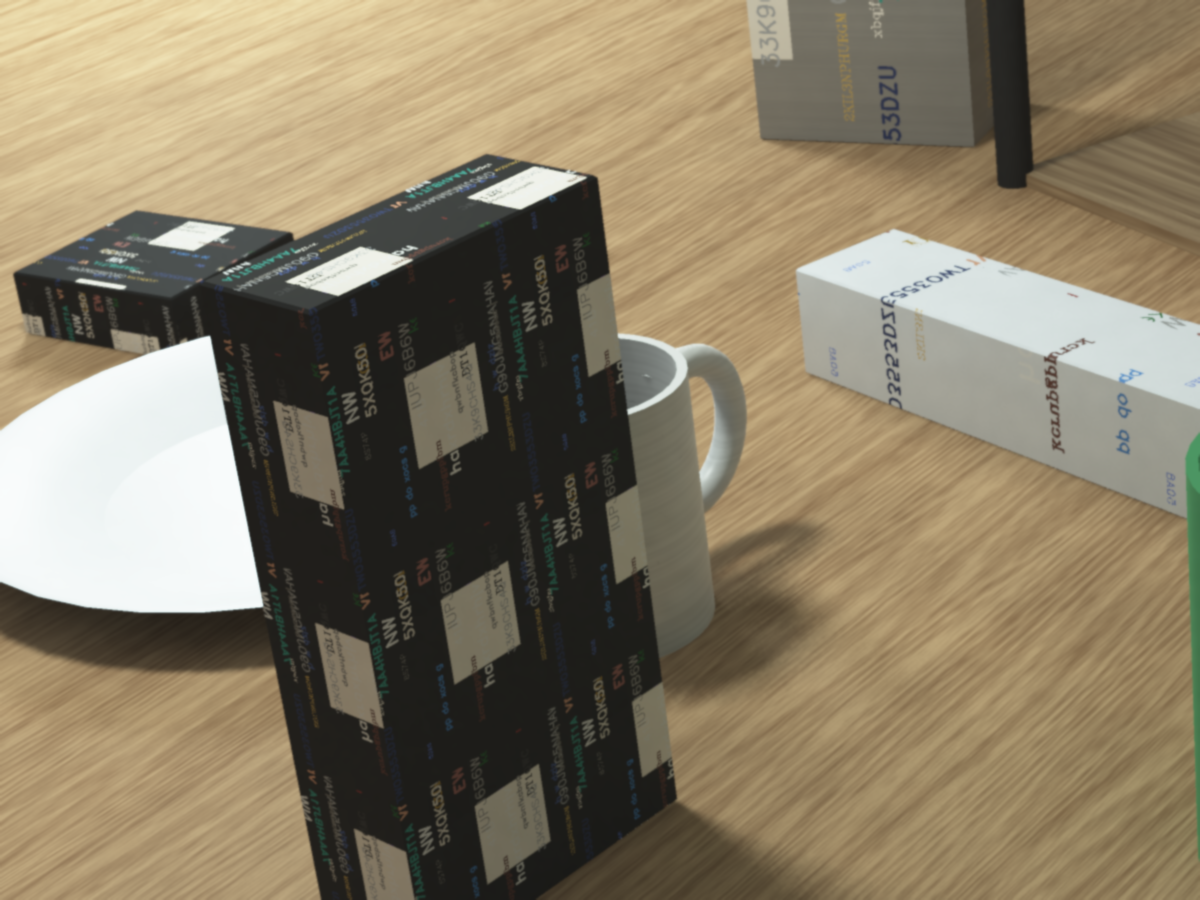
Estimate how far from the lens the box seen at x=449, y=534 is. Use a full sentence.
From the lens, the box seen at x=449, y=534 is about 63.3 cm away.

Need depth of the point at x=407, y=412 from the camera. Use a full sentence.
Relative to the camera, the point at x=407, y=412 sits at a depth of 61.4 cm.

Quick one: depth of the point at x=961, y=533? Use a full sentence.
The camera sees the point at x=961, y=533 at a depth of 83.6 cm.

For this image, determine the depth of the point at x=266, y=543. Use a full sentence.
In camera coordinates, the point at x=266, y=543 has a depth of 63.4 cm.

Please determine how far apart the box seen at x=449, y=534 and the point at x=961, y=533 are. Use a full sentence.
A string stretched from the box seen at x=449, y=534 to the point at x=961, y=533 would measure 25.1 cm.

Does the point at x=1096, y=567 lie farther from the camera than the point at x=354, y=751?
yes

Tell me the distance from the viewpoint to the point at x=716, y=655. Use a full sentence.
In camera coordinates, the point at x=716, y=655 has a depth of 78.6 cm.

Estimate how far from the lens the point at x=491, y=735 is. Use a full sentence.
Looking through the camera, the point at x=491, y=735 is about 65.9 cm away.

